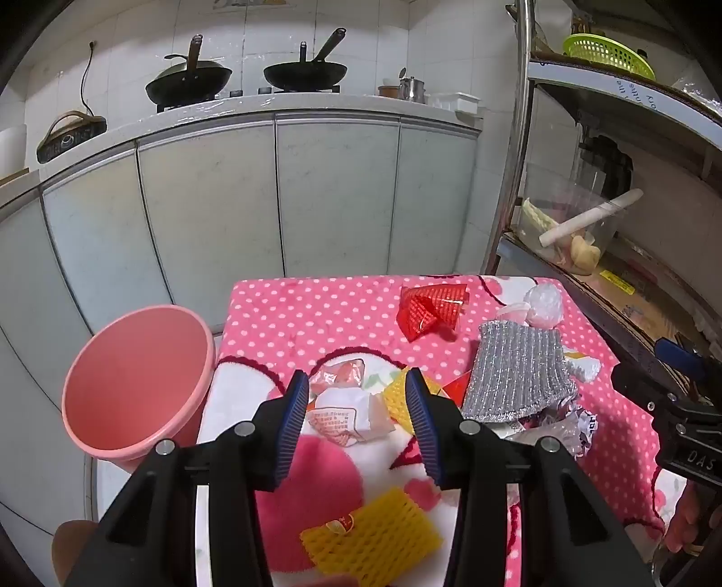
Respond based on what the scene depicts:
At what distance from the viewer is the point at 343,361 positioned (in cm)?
24.0

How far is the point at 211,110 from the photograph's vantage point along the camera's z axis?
0.500 metres

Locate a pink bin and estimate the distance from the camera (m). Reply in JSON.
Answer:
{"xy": [136, 379], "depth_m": 0.306}

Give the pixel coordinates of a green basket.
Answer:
[609, 50]

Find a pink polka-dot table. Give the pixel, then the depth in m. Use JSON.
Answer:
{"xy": [280, 312], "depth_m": 0.313}

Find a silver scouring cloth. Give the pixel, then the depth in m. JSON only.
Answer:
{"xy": [519, 375], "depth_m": 0.174}

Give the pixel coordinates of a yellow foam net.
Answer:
(370, 542)

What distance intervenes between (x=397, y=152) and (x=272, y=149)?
15.71 inches

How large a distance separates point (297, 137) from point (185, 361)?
0.637m

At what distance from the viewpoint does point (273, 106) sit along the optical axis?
1.864 ft

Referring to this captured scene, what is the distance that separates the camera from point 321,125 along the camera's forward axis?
2.166ft

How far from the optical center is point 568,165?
1.904ft

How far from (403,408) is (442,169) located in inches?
37.52

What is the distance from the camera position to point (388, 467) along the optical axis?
0.602ft

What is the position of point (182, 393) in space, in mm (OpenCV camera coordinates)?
(-283, 139, 365)

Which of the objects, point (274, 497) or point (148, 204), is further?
point (148, 204)

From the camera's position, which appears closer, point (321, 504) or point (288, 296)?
point (321, 504)

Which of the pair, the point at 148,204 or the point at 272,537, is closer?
the point at 272,537

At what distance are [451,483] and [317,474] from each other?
14.6 centimetres

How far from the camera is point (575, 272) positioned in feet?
1.271

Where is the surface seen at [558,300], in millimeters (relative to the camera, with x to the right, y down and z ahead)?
(260, -7, 294)

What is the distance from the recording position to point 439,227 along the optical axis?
106.3 centimetres
